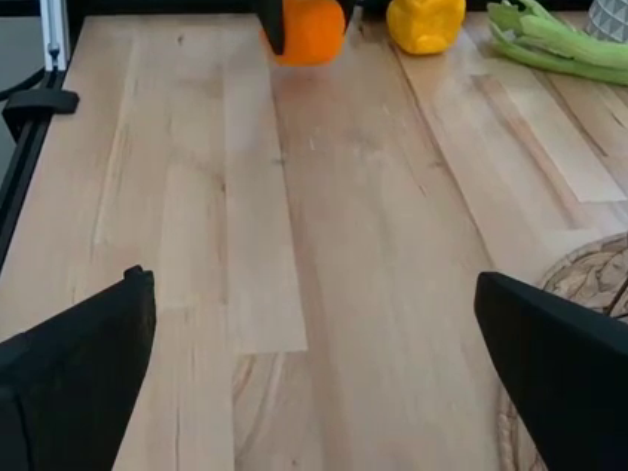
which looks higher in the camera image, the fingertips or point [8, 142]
point [8, 142]
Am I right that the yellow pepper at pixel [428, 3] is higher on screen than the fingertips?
yes
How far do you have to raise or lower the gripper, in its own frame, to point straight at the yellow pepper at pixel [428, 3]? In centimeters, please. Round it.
up: 8 cm
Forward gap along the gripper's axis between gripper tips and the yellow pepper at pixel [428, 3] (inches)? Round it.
~16 in
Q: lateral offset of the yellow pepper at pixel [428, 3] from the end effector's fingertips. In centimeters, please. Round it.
right: 14 cm
